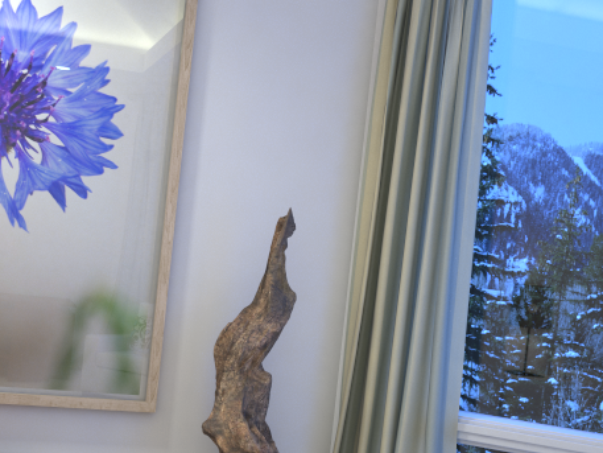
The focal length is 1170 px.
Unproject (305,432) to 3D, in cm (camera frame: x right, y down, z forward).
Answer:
(1, 65, 368)

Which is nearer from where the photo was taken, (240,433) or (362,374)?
(240,433)

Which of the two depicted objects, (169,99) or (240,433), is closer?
(240,433)

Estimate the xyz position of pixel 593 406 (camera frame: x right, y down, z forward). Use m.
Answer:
(0.86, 0.53, 3.40)

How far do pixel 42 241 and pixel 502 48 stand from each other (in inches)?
59.2

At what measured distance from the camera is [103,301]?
350 centimetres

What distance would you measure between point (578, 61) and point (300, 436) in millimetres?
1438

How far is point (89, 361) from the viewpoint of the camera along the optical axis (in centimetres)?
349

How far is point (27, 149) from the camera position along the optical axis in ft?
11.3

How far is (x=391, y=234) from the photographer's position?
356cm

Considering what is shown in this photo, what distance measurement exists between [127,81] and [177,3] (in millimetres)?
280

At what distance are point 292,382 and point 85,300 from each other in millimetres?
693

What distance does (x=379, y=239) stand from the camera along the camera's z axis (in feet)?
12.0

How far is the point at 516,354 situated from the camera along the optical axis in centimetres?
352

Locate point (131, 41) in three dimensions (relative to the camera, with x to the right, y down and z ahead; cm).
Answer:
(-50, -54, 351)

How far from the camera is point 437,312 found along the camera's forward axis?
3.48 meters

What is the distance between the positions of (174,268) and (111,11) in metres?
0.78

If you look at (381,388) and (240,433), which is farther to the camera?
(381,388)

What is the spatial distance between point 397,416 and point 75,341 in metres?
0.99

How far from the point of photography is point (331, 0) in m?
3.69

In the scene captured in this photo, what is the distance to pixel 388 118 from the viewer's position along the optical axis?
3612 mm
